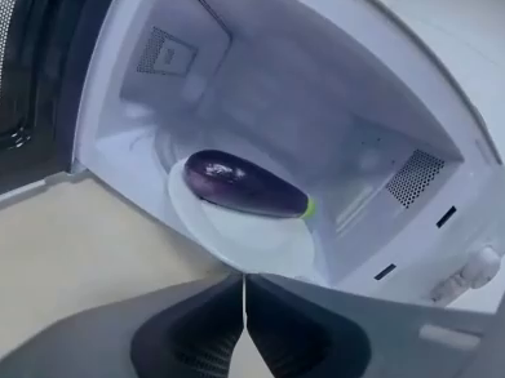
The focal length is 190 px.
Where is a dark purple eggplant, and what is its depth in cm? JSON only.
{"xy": [247, 185], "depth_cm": 15.6}
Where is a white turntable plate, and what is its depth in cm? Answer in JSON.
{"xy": [249, 239], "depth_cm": 14.7}
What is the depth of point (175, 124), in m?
0.282
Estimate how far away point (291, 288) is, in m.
0.085
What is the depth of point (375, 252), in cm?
15.9
